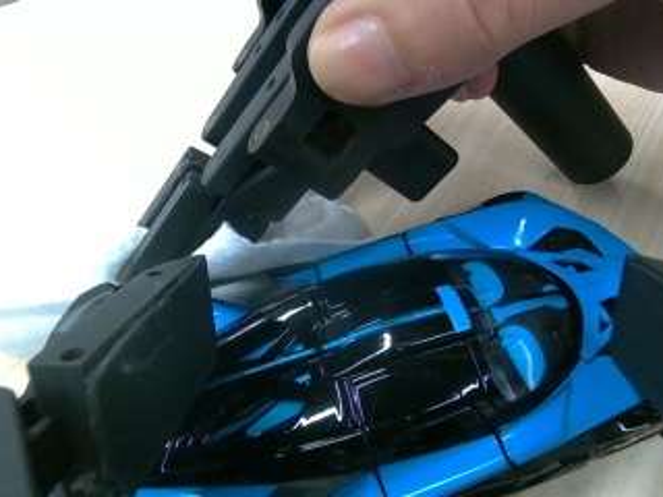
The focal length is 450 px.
> Distance of the spot at pixel (x=481, y=63) from the lens? Give it in centimetres. Answer in a sentence.
It's about 7.0 cm away.
> Which sits further from the lens, the spot at pixel (x=228, y=189) or the spot at pixel (x=630, y=210)? Answer in a sentence.
I think the spot at pixel (x=630, y=210).
> i need the depth for the spot at pixel (x=266, y=104)
Give it in centimetres. Answer in a sentence.
I'd estimate 9.0 cm.
> Check whether the distance from the camera to the spot at pixel (x=467, y=346) is below 20 cm.
yes
> Please identify which of the spot at pixel (x=365, y=141) and the spot at pixel (x=106, y=40) is nearest the camera. Tell me briefly.
The spot at pixel (x=365, y=141).
